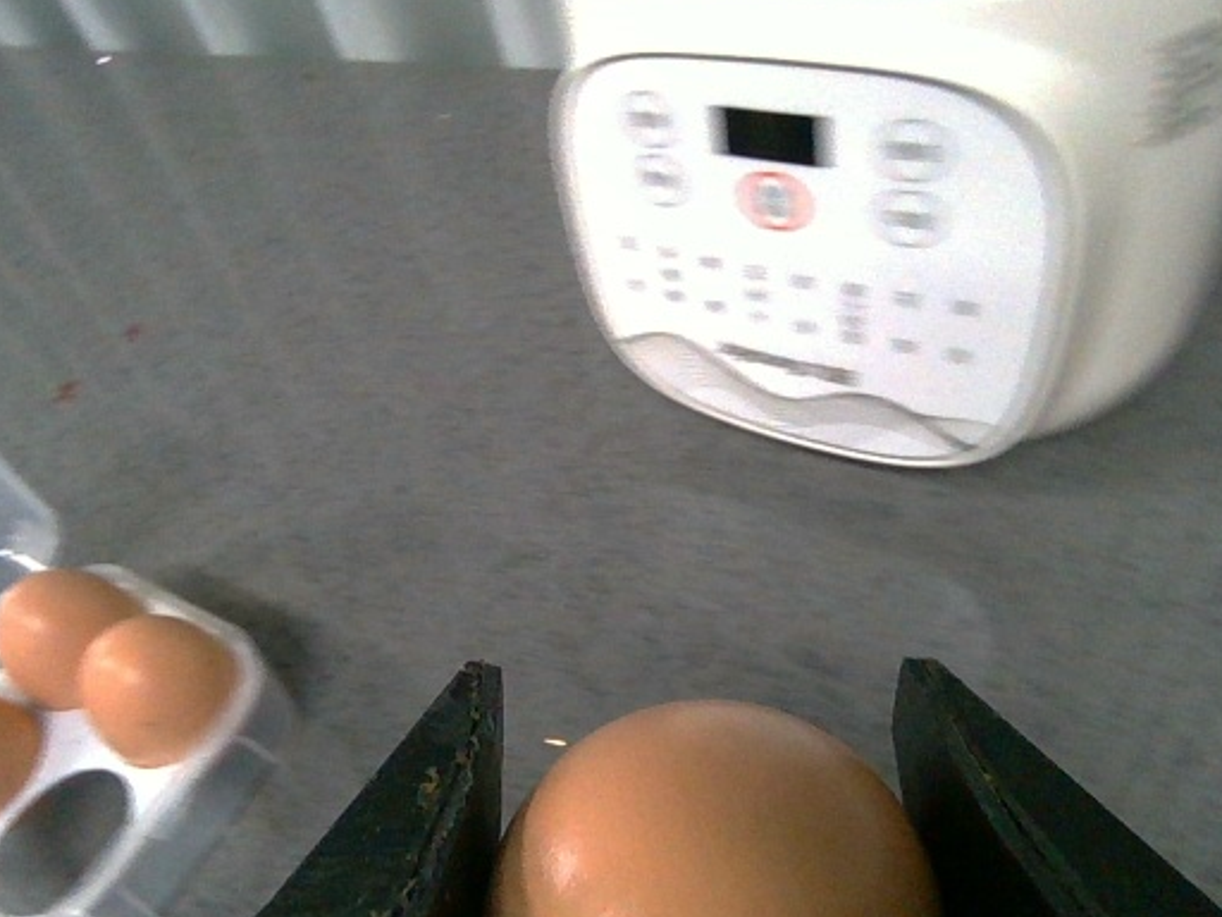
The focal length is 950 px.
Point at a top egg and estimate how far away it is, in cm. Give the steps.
Position in the image: (53, 612)
Opposite edges: (17, 687), (88, 573)
Apparent size = √((88 - 17)² + (687 - 573)²) = 134 px
Actual size ≈ 4.0 cm
Distance = focal length × actual size / apparent size = 950 × 4.0 / 134 = 28.4 cm
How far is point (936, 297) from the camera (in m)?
0.246
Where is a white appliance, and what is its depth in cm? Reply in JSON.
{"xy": [900, 151], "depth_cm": 22.2}
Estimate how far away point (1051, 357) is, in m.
0.247
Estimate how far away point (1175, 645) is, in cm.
26.4
